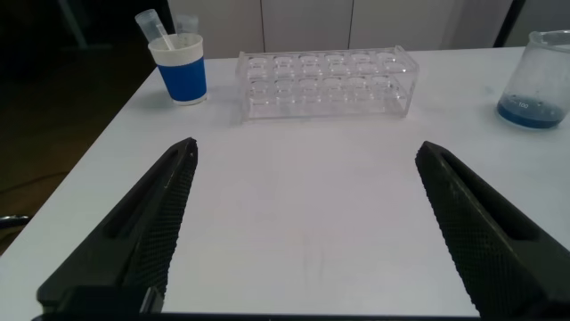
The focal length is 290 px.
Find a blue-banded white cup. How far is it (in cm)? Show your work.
Position in the image: (179, 61)
Edges: (175, 35), (180, 104)
Span in the image = sqrt((180 - 175)^2 + (104 - 35)^2) = 69 px
Actual span ≈ 10.3 cm
Depth = focal length * actual span / span in the image = 290 * 10.3 / 69 = 43.3 cm
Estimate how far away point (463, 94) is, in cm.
45.3
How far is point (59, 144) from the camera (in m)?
1.757
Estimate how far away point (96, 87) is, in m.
2.298
